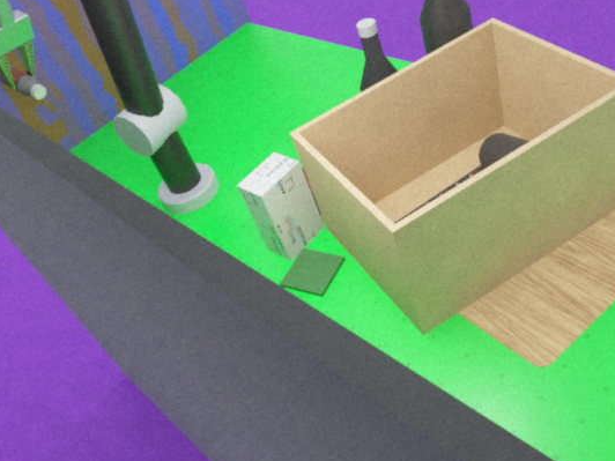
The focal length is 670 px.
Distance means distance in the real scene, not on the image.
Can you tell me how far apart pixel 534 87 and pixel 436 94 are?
159 mm

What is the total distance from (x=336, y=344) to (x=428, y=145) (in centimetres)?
92.9

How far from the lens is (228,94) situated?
5.390 ft

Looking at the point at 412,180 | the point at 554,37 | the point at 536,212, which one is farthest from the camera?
the point at 554,37

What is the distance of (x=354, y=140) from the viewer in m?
1.10

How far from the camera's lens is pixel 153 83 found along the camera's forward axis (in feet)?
3.88

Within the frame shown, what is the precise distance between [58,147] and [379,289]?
654 millimetres

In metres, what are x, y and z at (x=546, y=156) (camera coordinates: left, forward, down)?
(-0.319, 0.890, -0.099)

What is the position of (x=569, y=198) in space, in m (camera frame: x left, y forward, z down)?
(-0.378, 0.964, -0.047)

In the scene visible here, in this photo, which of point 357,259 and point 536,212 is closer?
point 536,212

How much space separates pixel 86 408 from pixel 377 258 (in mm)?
1388

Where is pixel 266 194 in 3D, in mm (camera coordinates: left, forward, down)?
(66, 1069, -57)

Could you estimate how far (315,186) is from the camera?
1.09 metres

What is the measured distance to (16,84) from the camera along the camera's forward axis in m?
1.43

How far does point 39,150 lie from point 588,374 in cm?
71.2

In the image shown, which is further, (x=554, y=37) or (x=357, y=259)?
(x=554, y=37)

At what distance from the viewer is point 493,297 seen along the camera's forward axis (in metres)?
0.99

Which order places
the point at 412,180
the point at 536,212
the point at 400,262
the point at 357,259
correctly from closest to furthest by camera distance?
the point at 400,262 → the point at 536,212 → the point at 357,259 → the point at 412,180

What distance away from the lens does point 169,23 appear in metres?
1.73

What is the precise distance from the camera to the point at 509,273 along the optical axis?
995 millimetres

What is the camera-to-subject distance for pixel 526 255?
3.253ft

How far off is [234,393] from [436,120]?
28.95 inches
